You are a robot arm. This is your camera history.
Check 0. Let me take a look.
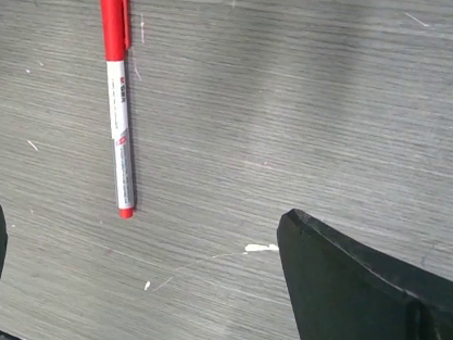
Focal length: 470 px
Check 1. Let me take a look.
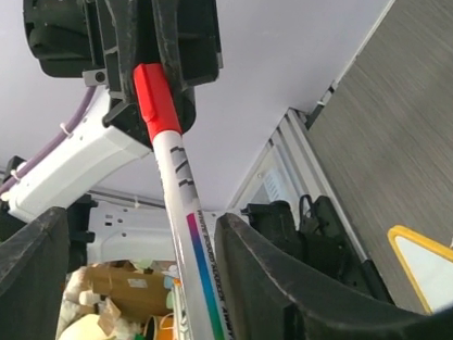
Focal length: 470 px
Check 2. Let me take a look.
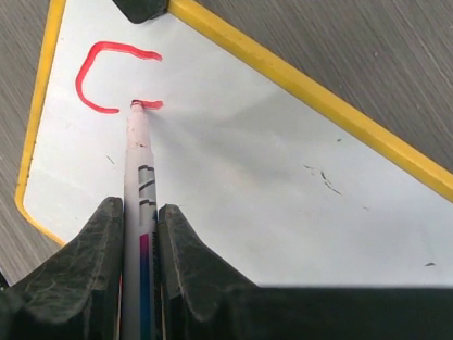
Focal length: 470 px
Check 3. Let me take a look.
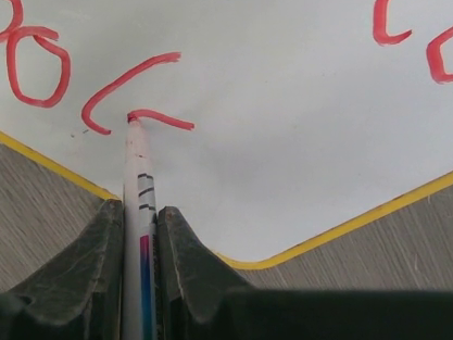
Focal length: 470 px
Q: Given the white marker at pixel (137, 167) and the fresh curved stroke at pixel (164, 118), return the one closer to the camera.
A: the white marker
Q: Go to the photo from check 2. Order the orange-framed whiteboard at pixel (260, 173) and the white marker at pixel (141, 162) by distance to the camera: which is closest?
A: the white marker
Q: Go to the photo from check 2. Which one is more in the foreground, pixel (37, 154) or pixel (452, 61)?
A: pixel (37, 154)
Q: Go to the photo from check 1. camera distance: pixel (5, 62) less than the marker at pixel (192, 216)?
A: no
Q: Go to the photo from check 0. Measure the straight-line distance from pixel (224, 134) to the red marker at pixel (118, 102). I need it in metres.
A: approximately 0.064 m
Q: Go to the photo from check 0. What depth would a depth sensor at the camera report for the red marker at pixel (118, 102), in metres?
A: approximately 0.270 m
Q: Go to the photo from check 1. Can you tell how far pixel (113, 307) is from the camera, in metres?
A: approximately 2.852 m
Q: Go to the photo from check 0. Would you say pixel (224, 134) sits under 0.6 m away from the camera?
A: yes
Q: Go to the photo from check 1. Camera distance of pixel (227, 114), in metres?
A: approximately 0.854 m
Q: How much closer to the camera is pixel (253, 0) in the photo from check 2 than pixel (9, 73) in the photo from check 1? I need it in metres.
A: 0.399 m
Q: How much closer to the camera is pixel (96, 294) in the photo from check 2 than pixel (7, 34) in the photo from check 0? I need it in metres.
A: 0.203 m
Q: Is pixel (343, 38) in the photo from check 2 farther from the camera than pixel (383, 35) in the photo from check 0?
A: yes
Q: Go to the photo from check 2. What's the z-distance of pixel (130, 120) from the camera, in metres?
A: approximately 0.169 m
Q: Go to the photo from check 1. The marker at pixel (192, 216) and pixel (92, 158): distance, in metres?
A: approximately 0.309 m
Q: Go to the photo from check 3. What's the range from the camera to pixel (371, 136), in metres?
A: approximately 0.177 m
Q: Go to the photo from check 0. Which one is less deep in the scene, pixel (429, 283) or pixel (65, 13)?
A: pixel (429, 283)
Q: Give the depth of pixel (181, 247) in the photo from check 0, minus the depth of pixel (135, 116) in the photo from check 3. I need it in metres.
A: 0.126 m
